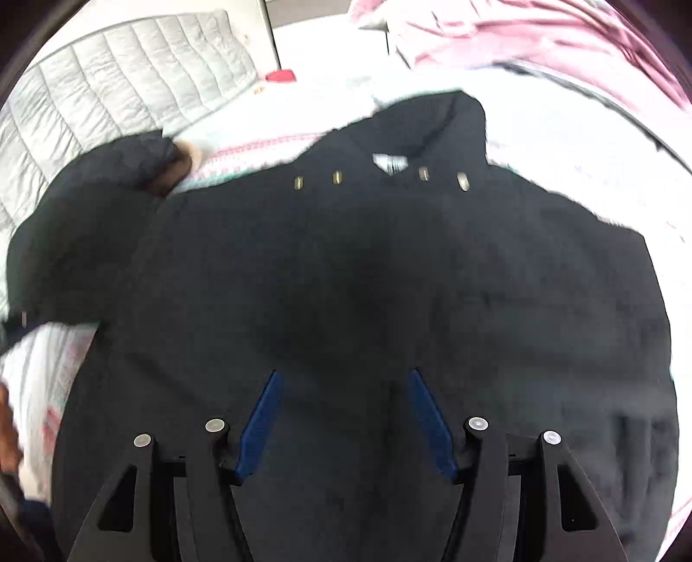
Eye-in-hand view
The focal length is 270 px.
### In this image, which is closer: pixel (362, 397) or pixel (367, 130)?
pixel (362, 397)

### Is pixel (262, 144) or pixel (404, 523) the nearer one?
pixel (404, 523)

### Is it the case that pixel (345, 154) is closer to the camera than pixel (435, 301)? Return a boolean.
False

### Give me the depth of pixel (425, 337). Answer in mm.
155

